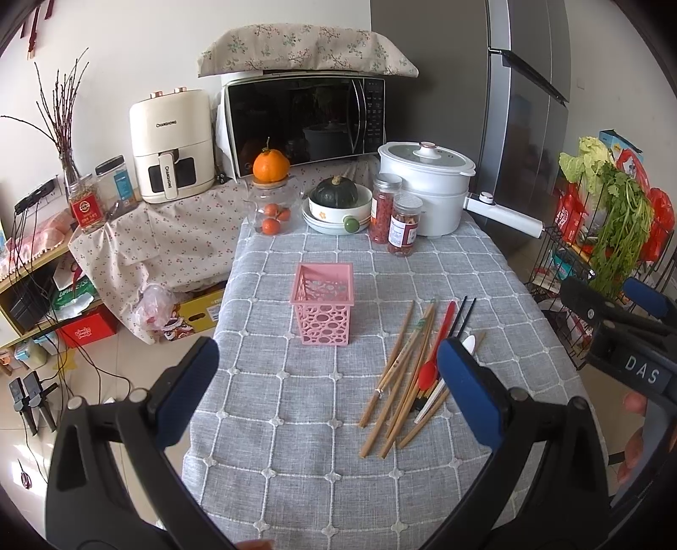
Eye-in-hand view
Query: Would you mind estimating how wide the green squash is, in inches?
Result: The width across the green squash works out to 4.2 in.
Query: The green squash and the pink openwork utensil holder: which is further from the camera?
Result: Looking at the green squash and the pink openwork utensil holder, the one further back is the green squash.
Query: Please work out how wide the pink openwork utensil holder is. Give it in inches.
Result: The estimated width of the pink openwork utensil holder is 2.9 in.
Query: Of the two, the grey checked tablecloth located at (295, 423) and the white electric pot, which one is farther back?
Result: As for the grey checked tablecloth and the white electric pot, the farther away is the white electric pot.
